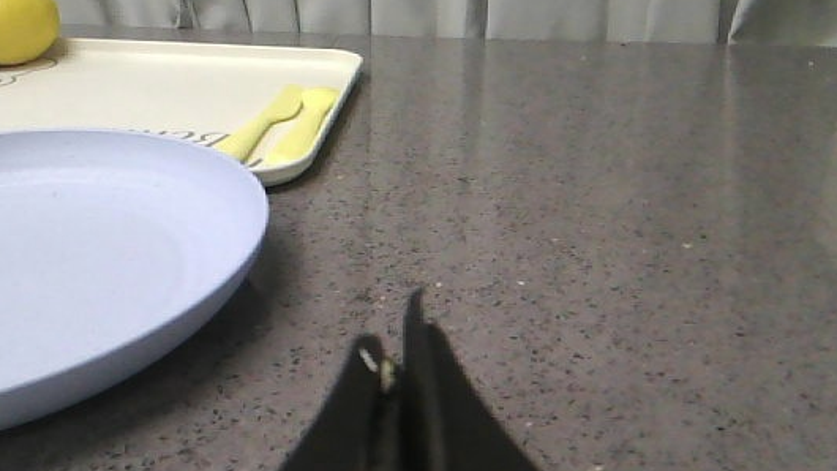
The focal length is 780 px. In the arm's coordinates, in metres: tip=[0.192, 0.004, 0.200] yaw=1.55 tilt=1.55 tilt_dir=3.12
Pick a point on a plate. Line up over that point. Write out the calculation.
Plate: at (33, 261)
Spot straight below the gripper: below the image
Gap right in the image ≈ -0.156 m
Gap up in the image ≈ 0.198 m
Image right, in the arm's axes = (cos(yaw), sin(yaw)) = (cos(1.55), sin(1.55)) = (0.021, 1.000)
Image up, in the arm's axes = (-sin(yaw), cos(yaw)) = (-1.000, 0.021)
Move = gap right * image right + gap up * image up = -0.156 * (0.021, 1.000) + 0.198 * (-1.000, 0.021) = (-0.201, -0.152) m
New position = tip + move = (0.192, 0.004) + (-0.201, -0.152) = (-0.009, -0.148) m
Distance to move = sqrt((-0.201)^2 + (-0.152)^2) = 0.252 m
Already lined up (within 0.02 m)? 0.252 >= 0.02, so no
